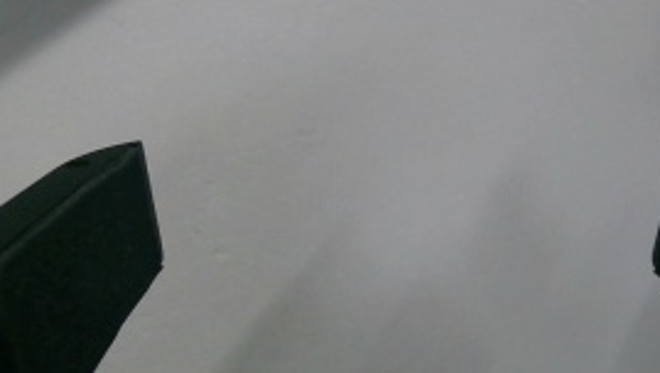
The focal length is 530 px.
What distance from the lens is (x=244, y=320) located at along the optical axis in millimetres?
134

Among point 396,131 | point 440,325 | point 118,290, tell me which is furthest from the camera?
point 396,131

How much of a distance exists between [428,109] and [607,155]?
0.05 m

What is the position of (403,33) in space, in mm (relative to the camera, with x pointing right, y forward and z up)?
(25, 178, 52)

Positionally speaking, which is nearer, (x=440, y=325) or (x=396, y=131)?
(x=440, y=325)

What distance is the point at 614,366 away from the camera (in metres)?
0.12

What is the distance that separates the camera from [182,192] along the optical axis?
0.15 metres

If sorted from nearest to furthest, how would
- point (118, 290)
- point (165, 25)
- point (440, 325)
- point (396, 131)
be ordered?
point (118, 290)
point (440, 325)
point (396, 131)
point (165, 25)

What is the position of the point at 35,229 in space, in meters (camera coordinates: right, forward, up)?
(-0.037, 0.070, -0.005)

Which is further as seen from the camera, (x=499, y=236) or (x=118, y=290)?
(x=499, y=236)

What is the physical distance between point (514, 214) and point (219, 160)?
85mm

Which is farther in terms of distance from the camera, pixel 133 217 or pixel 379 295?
pixel 379 295

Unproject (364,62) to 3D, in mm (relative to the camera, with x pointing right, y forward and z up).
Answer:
(11, 173, 40)

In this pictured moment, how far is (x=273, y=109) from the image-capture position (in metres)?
0.17

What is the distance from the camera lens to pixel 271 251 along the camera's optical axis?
14.3 centimetres

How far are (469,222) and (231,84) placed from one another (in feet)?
0.28

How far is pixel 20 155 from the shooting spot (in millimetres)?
166

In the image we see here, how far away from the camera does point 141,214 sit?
0.301 feet

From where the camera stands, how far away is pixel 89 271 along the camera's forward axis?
0.08 metres

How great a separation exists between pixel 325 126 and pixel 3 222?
0.328 ft

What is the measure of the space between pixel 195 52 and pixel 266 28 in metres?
0.03

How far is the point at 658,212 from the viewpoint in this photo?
138mm

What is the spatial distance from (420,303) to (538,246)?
3.5 centimetres
